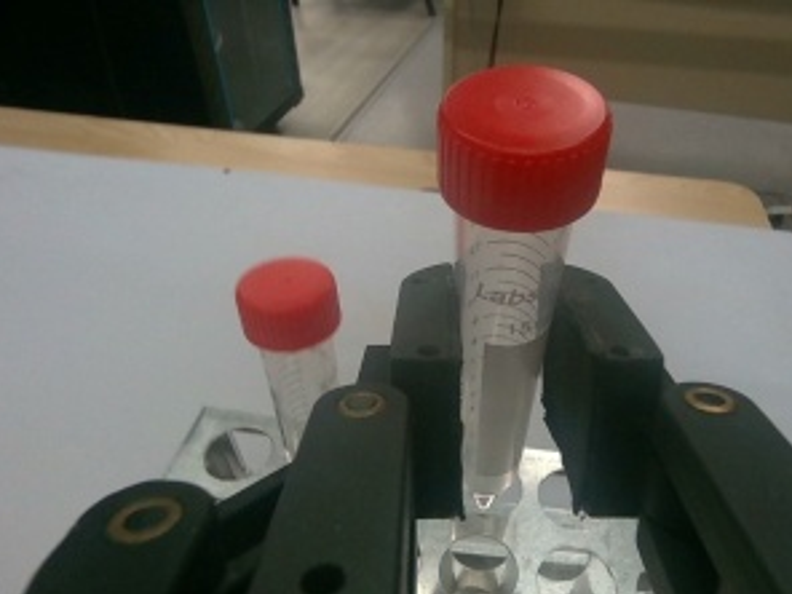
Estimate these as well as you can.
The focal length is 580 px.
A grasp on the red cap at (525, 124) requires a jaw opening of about 19 mm.
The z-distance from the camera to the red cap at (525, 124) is 63 mm.
